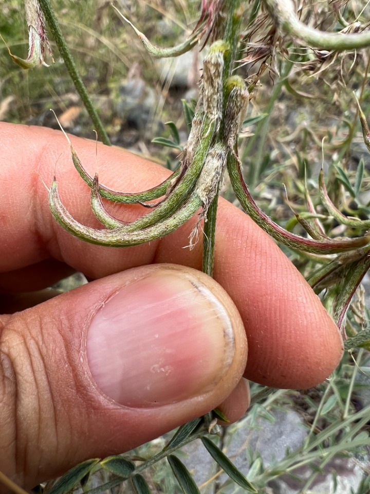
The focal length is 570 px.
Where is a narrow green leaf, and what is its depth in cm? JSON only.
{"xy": [359, 176], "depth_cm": 9.0}
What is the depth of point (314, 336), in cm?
7.8
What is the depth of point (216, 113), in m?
0.054
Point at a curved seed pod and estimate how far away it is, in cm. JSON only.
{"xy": [122, 195], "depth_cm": 6.3}
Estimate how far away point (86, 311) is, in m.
0.076
